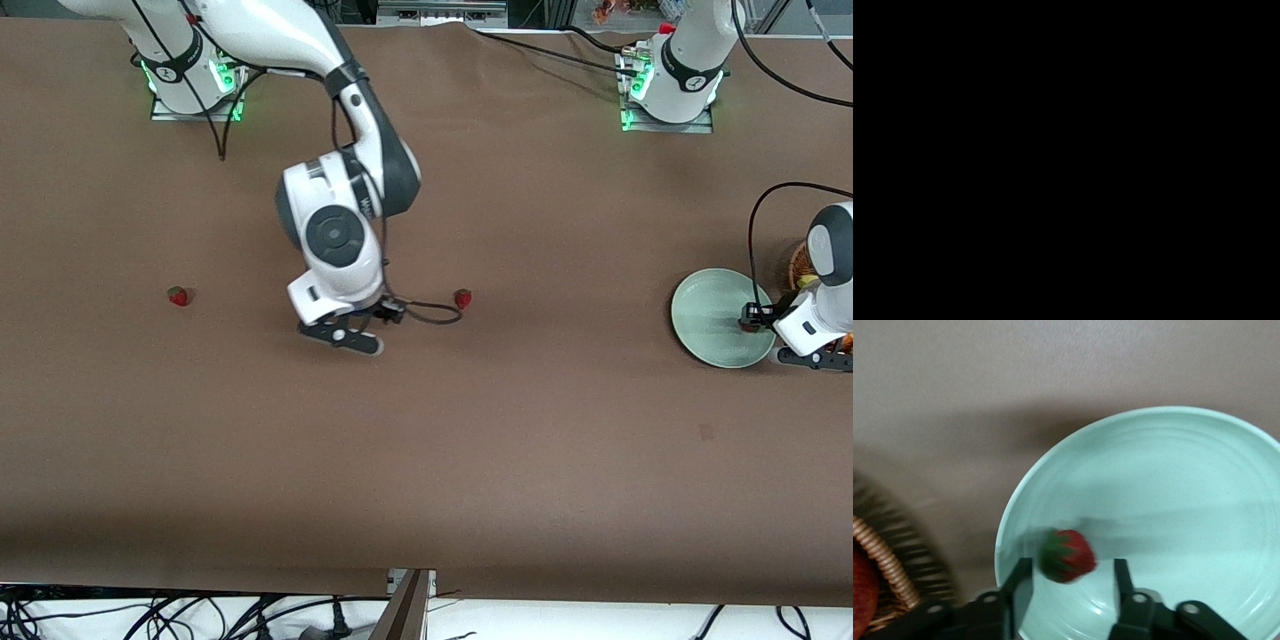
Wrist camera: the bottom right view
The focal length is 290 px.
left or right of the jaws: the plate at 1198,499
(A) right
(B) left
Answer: A
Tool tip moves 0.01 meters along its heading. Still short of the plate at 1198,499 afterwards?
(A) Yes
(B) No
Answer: A
